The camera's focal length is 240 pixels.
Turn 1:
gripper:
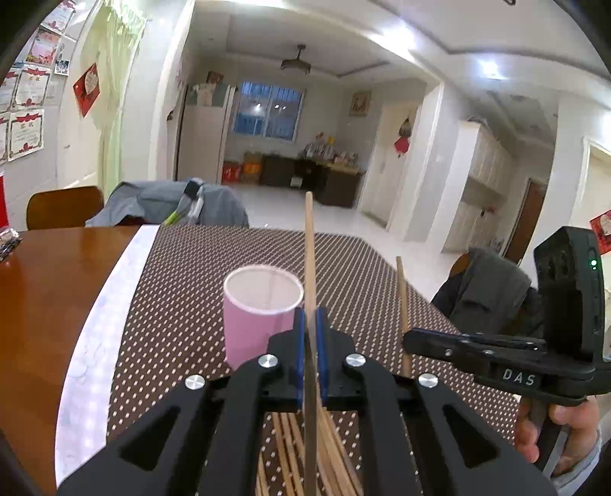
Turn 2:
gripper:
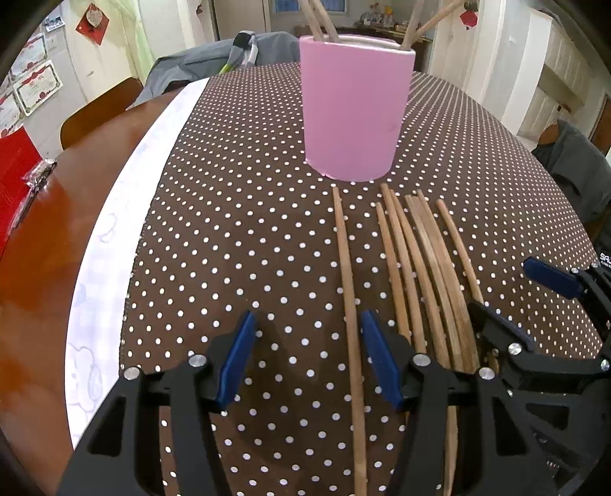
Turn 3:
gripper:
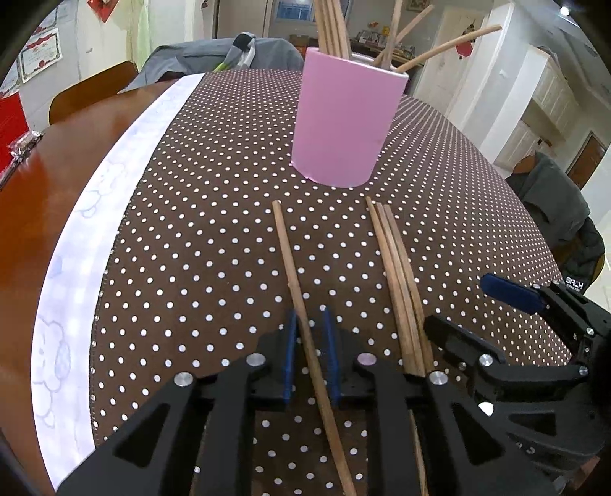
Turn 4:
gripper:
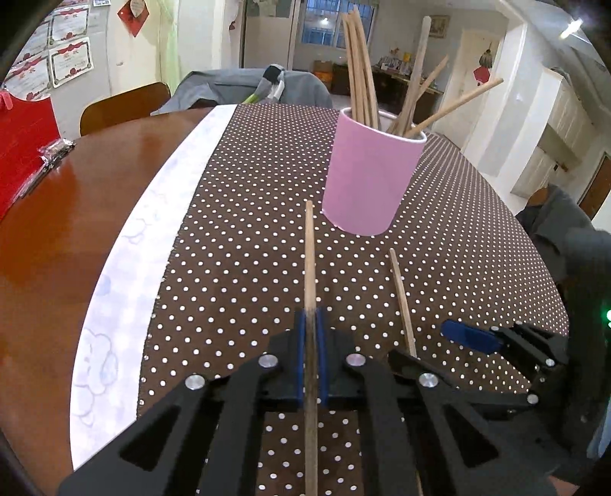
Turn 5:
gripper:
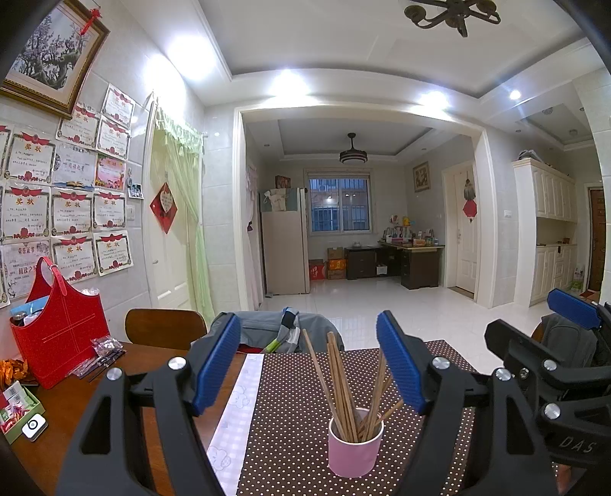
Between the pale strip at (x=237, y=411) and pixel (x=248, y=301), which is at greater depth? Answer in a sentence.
Pixel (x=248, y=301) lies farther out.
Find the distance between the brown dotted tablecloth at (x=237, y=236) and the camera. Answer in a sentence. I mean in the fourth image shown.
I'd say 0.2 metres.
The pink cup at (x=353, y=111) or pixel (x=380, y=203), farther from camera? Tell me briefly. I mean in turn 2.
Pixel (x=380, y=203).
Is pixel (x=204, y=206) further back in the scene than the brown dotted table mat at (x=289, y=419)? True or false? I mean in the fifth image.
True.
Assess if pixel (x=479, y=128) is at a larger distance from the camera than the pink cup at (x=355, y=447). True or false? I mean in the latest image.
True.
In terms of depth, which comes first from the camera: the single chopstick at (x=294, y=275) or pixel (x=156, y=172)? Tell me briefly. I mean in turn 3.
the single chopstick at (x=294, y=275)
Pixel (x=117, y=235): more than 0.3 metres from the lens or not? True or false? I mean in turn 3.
False.
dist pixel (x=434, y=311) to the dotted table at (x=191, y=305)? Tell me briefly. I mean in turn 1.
Straight line: 0.4 metres.
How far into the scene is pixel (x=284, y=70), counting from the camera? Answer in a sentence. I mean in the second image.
The depth is 0.4 metres.
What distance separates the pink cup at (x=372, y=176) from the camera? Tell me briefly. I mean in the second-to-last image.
0.2 metres from the camera.
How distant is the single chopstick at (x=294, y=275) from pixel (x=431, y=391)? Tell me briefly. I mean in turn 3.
~0.1 metres
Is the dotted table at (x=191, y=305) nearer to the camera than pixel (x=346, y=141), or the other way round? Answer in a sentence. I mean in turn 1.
That's the dotted table at (x=191, y=305).
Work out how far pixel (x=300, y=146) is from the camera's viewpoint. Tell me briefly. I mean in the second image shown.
Close to 0.2 metres.
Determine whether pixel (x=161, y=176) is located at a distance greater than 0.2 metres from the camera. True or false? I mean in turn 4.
True.
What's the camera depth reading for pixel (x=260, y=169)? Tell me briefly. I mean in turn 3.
Estimated at 0.2 metres.
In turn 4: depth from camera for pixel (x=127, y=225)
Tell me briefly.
Depth: 0.2 metres.
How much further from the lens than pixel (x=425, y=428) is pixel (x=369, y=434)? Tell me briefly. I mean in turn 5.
Something like 0.2 metres.
